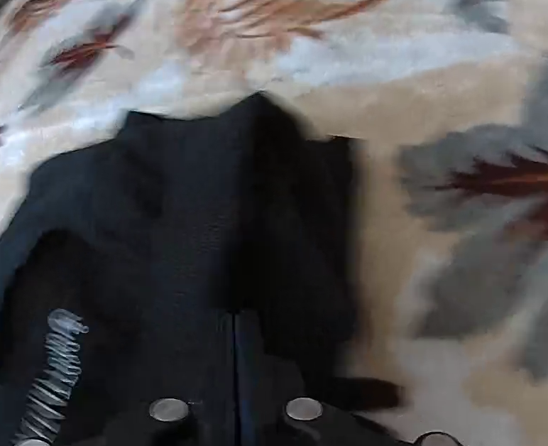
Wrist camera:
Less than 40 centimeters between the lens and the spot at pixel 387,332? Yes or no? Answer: Yes
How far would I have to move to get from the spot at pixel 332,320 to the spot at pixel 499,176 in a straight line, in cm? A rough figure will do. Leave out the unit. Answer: 9
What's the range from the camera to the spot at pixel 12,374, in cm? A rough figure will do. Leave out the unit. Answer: 14
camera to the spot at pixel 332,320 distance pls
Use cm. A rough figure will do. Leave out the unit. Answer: 15
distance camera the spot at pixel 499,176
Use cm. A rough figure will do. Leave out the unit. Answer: 17
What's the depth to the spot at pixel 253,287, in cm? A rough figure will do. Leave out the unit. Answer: 15
